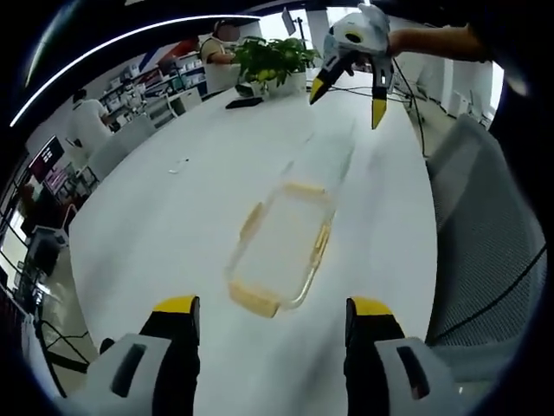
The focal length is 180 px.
(1) Locate the white table and estimate the distance from the camera (inches).
Solution: 173,224, 12.0 inches
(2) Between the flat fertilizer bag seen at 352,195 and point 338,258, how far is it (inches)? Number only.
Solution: not in view
(3) Locate a potted plant with one point.
Solution: 273,61
